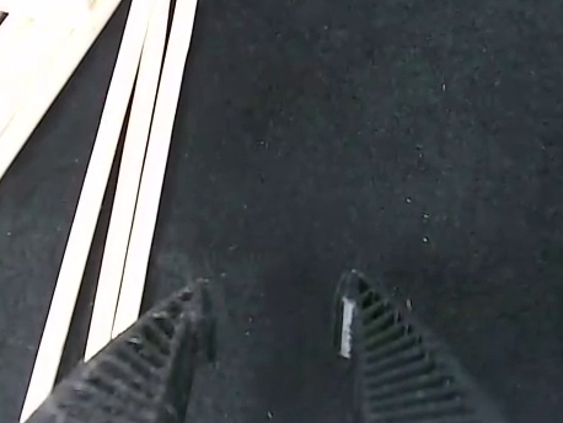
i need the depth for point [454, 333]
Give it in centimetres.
The camera is 15.9 cm from point [454, 333].
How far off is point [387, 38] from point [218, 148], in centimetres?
Approximately 6.0 cm.
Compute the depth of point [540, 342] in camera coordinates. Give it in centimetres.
16.1 cm or so.
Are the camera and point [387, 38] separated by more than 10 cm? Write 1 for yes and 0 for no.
1
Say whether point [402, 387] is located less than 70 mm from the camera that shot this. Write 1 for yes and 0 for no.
0
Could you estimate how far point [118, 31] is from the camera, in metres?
Its depth is about 0.161 m.
